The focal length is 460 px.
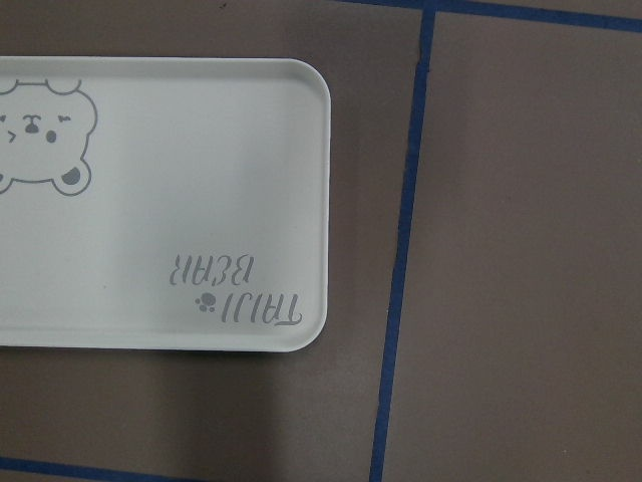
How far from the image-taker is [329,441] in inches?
14.58

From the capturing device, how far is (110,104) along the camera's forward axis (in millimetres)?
361

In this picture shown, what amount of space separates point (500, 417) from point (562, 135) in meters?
0.23

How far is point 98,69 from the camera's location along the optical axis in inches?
14.12

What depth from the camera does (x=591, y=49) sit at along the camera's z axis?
14.18 inches

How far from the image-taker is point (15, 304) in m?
0.37

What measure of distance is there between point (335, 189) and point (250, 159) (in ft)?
0.23

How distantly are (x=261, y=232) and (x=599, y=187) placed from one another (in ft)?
0.88

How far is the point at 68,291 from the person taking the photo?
366mm

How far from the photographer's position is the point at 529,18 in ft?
1.18

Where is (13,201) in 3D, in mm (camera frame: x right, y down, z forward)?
(-243, -30, 364)

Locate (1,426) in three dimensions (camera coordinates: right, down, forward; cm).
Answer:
(-25.9, 15.1, 37.2)

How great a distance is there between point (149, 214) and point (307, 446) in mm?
222

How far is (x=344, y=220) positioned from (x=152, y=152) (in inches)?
6.26

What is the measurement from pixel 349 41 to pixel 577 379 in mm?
321

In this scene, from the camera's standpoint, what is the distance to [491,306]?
0.37 metres

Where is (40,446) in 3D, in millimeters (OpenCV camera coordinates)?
(-227, 167, 372)

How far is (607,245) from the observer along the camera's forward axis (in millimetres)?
364
